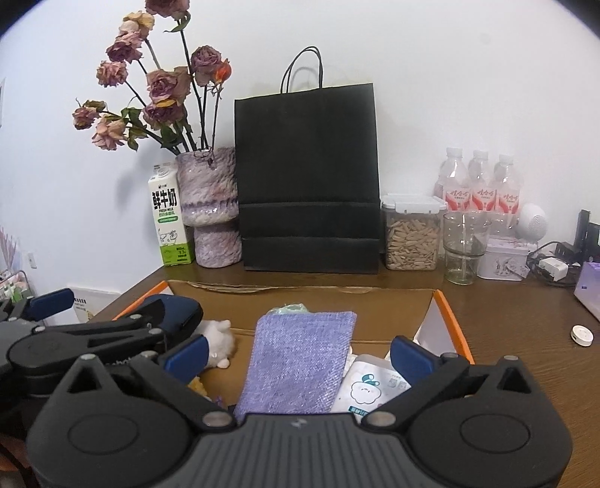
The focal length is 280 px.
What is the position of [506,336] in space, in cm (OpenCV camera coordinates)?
(26.9, 8.6, 28.6)

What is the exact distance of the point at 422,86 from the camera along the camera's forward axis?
17.19 inches

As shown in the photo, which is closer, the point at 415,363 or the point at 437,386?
the point at 437,386

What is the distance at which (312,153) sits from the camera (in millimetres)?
446

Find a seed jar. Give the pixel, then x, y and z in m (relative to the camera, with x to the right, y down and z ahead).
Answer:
(412, 233), at (0.197, -0.067, 0.462)

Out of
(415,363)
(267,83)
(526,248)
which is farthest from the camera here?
(267,83)

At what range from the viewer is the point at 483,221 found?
0.456m

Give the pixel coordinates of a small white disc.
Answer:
(582,335)

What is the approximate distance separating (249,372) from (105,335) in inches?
5.84

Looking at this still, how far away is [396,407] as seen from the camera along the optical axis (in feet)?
0.198

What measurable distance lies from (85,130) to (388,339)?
103.8 cm

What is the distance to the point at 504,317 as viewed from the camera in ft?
1.063

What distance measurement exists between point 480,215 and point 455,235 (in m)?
0.092

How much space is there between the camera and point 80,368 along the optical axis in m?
0.065

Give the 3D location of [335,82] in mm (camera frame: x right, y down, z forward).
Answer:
(70, -388, 475)

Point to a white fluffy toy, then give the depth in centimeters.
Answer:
[219, 339], 28.2 centimeters

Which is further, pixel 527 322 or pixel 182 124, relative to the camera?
pixel 182 124

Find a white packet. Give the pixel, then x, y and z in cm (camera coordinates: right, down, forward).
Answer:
[371,386], at (4.9, 8.1, 18.1)

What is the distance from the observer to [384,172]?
1.750 ft

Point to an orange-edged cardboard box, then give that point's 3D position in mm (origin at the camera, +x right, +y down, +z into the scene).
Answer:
(448,311), at (135, 37, 229)

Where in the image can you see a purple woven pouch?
[300,360]

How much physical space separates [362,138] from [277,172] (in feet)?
0.527

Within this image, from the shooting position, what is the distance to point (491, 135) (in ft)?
1.434
